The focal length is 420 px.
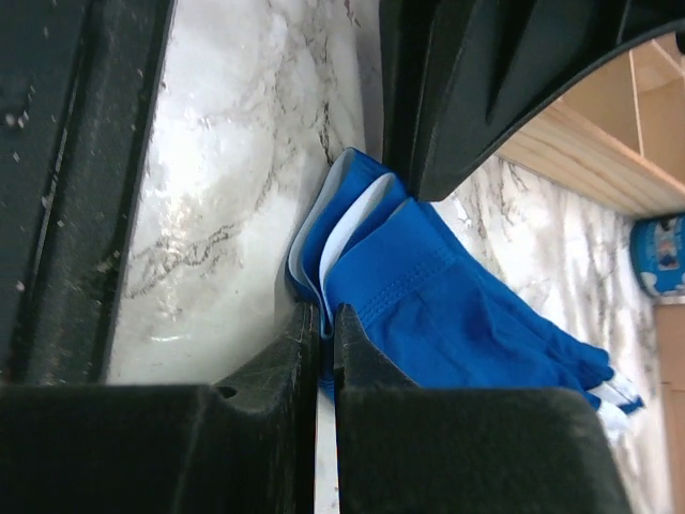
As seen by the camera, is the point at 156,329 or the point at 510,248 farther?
the point at 510,248

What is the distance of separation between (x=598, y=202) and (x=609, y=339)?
4.05 inches

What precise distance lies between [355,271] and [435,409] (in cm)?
12.3

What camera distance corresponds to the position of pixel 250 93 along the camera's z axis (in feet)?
0.54

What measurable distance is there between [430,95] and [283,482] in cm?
12.2

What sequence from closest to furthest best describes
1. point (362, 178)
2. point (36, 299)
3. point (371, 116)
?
point (36, 299), point (362, 178), point (371, 116)

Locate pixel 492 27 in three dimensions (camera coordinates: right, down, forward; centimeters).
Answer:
(4.7, -7.4, 13.2)

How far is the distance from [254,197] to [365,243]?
0.04 meters

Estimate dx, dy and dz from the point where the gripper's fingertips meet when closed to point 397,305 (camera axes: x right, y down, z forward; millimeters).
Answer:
(26, -2, 15)

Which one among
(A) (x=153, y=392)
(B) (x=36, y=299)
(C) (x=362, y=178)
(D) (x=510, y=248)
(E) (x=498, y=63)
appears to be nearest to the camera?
(A) (x=153, y=392)

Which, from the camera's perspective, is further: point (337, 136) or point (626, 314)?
point (626, 314)

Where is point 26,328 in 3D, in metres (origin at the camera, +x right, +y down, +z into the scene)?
(-0.088, 0.019, 0.114)

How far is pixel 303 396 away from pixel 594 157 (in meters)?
0.24

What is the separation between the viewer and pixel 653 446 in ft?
1.02

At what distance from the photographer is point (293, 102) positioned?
0.572ft

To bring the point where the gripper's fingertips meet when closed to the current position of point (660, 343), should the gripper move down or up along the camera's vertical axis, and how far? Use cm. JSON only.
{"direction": "down", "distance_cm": 4.9}

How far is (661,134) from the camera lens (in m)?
0.34

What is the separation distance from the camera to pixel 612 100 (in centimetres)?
27.3

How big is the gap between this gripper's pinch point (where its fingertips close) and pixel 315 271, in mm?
17

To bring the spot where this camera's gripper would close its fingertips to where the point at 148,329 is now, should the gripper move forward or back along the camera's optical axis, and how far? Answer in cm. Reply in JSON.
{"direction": "back", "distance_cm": 2.0}

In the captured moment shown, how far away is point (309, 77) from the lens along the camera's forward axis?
182 millimetres

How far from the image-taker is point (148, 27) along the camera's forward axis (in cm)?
14.8

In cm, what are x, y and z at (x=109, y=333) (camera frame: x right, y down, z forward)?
(-6.9, 2.2, 12.2)

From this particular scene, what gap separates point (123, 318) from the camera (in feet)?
0.41

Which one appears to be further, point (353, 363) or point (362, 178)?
point (362, 178)

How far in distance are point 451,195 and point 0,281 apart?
0.19m

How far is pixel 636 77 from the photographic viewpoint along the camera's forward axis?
0.35 metres
